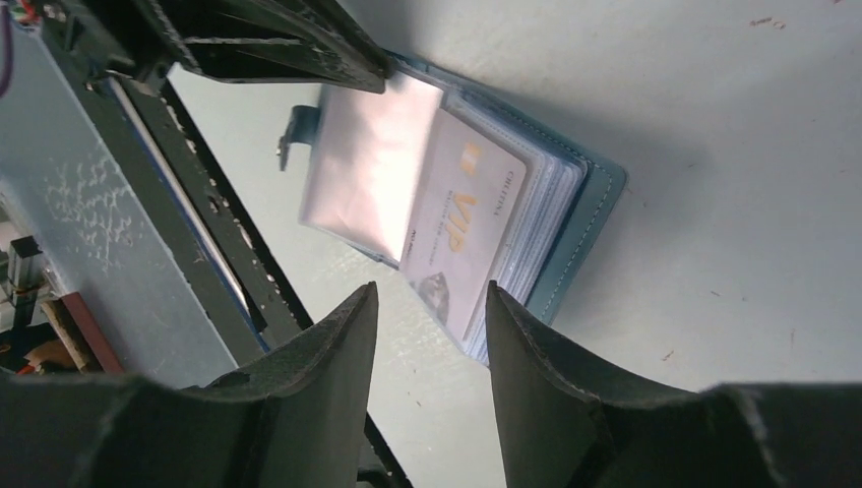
How long is the pale credit card in reality? Use cm. approximately 8.2 cm
Work out how far the card holder is from the camera's viewpoint. Use cm. approximately 16.2 cm
